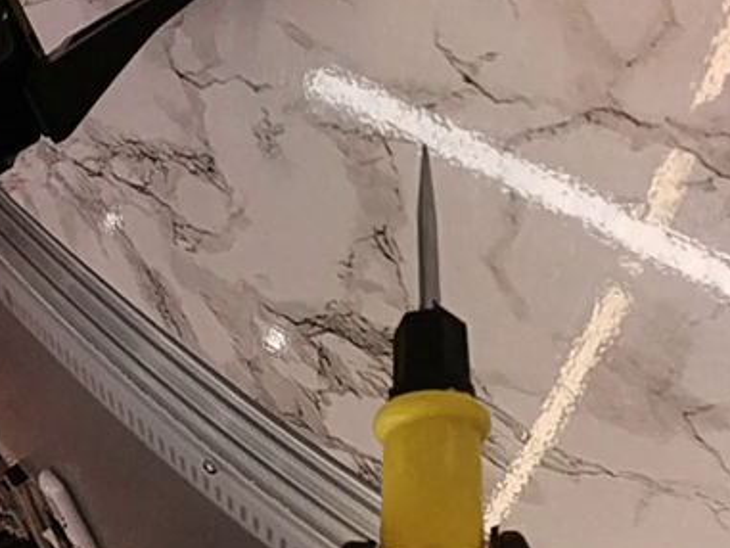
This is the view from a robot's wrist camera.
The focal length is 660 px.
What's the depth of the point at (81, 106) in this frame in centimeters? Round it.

Approximately 17 centimetres.

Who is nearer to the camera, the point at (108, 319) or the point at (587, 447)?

The point at (587, 447).

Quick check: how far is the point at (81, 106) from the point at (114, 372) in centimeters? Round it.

Approximately 28 centimetres.

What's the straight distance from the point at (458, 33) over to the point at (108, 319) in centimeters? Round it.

Approximately 30 centimetres.

